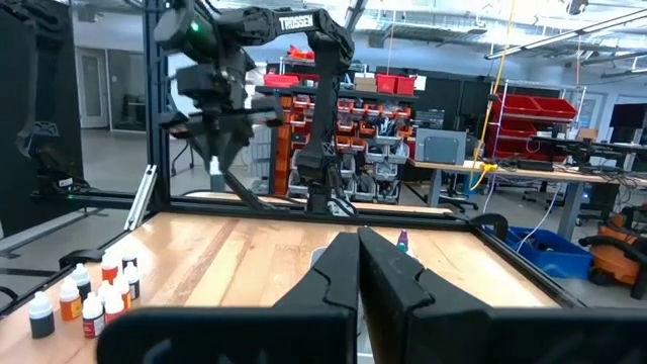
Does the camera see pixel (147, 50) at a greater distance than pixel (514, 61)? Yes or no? No
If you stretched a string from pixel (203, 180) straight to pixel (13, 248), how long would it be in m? 1.66
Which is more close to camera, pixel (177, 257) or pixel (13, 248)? pixel (177, 257)
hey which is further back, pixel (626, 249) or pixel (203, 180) pixel (203, 180)
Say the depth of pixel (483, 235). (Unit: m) 0.72
